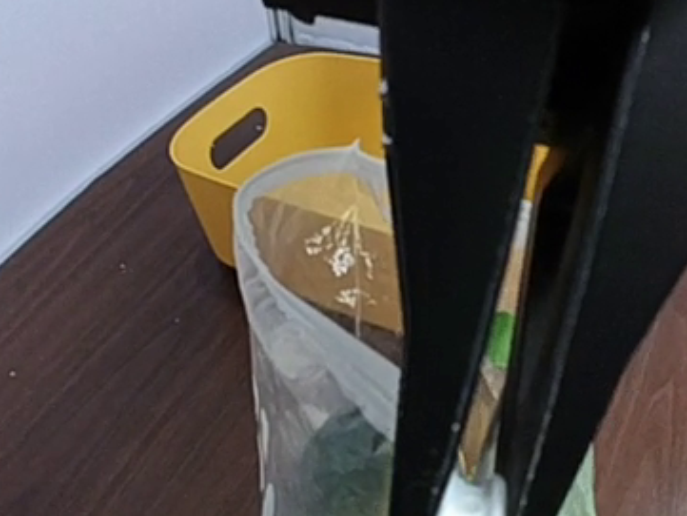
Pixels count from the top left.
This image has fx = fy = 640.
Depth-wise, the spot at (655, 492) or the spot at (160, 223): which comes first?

the spot at (655, 492)

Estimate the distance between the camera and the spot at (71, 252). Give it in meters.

0.605 m

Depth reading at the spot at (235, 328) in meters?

0.505 m

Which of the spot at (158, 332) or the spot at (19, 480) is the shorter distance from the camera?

the spot at (19, 480)

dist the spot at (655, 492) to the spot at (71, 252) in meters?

0.553 m

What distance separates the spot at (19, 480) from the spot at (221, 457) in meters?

0.160 m

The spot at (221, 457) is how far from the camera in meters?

0.419 m

